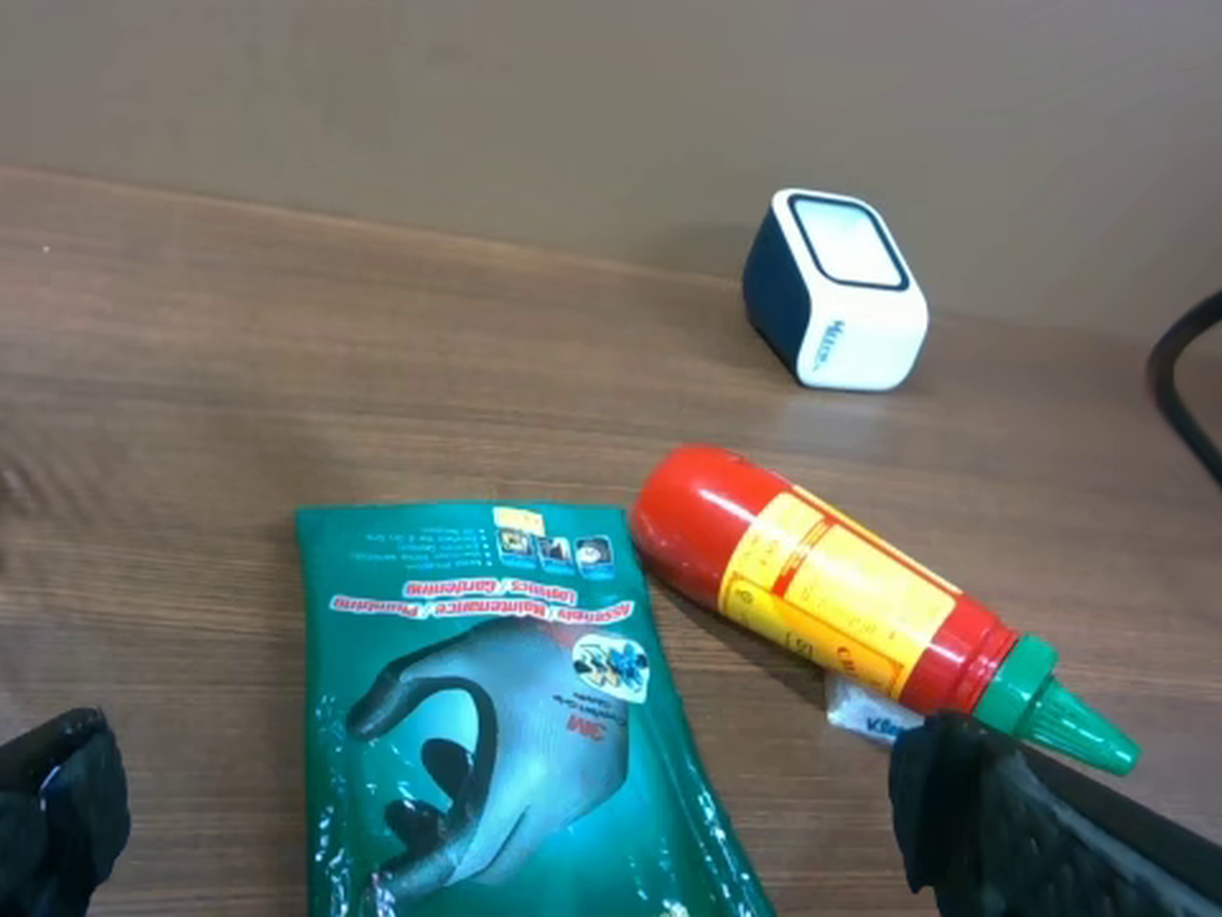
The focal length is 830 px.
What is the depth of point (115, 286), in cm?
45.8
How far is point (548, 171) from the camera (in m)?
0.585
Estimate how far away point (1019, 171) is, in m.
0.616
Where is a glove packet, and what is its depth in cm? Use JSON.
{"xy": [510, 798], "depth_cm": 24.4}
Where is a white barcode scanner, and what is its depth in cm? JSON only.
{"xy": [833, 294], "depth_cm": 50.6}
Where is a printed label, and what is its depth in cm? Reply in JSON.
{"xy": [821, 589], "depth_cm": 29.7}
